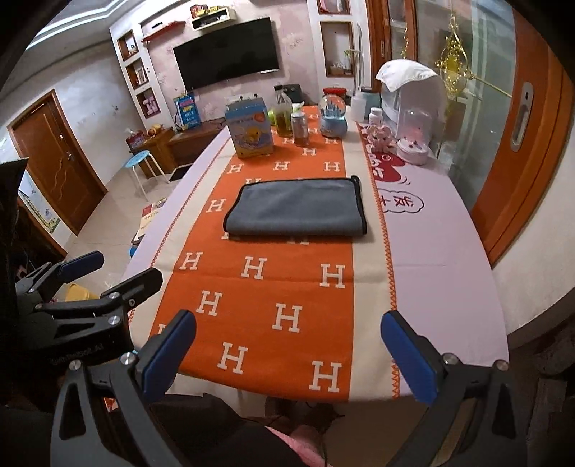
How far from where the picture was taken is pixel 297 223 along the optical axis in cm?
44.1

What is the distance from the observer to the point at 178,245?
0.488 meters

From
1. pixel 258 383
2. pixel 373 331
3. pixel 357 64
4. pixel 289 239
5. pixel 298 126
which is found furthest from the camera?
pixel 357 64

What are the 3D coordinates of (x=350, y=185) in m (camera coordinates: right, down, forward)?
(0.153, -0.150, 0.510)

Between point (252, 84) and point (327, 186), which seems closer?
point (327, 186)

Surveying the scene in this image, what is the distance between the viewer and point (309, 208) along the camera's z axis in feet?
1.563

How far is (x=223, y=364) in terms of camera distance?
12.26 inches

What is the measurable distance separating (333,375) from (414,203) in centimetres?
42.6

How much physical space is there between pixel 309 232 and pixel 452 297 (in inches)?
12.31

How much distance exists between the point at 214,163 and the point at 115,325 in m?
0.736

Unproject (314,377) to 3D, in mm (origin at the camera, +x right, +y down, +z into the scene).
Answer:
(39, 193, 284)

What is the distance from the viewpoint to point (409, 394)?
0.239 meters

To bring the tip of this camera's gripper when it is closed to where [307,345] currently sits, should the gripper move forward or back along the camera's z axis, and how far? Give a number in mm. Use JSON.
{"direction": "forward", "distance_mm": 188}

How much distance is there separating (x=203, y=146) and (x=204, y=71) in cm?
91.9

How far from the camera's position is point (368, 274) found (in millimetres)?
376

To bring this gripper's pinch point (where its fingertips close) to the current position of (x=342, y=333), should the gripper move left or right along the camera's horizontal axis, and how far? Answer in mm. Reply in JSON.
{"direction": "right", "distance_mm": 84}

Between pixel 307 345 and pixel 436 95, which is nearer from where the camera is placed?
pixel 307 345

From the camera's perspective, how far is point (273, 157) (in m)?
0.668

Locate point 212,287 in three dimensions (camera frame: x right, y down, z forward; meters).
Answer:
(-0.148, 0.078, 0.405)

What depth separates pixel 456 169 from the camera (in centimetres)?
68.0

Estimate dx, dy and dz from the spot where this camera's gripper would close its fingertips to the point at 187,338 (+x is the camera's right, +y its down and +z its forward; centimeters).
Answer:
(-5.4, 1.1, -3.0)

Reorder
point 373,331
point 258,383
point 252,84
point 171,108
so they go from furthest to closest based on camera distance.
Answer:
1. point 171,108
2. point 252,84
3. point 373,331
4. point 258,383

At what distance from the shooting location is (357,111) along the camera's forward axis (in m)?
0.769

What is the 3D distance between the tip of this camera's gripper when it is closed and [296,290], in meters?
0.253

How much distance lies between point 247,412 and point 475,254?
3.617 feet

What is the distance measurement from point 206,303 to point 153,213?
0.759 metres

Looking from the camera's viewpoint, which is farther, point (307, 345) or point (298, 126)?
point (298, 126)
